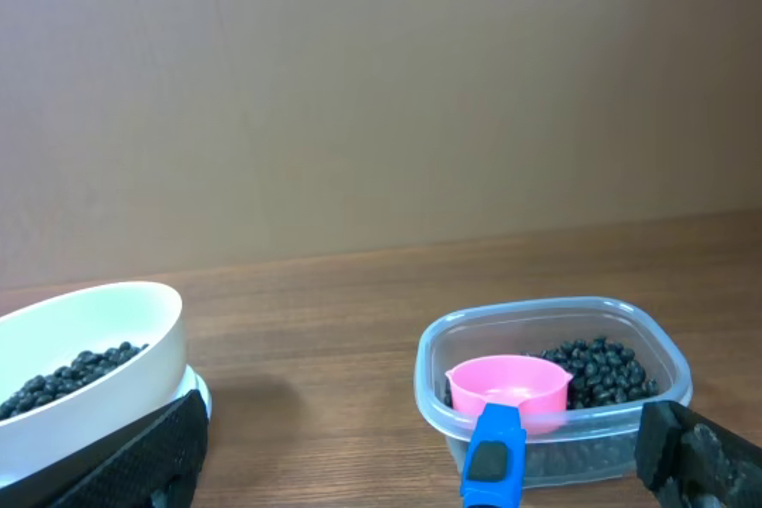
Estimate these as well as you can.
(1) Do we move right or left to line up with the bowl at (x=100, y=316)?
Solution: Left
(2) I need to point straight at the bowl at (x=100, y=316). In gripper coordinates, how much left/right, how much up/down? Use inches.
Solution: Left: 11.0 inches, down: 5.4 inches
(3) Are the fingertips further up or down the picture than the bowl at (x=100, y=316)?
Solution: Down
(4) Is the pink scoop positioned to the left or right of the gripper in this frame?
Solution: Right
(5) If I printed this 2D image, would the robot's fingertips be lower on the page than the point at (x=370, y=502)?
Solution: No
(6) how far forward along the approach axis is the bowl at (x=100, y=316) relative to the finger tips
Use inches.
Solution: Approximately 9.9 inches
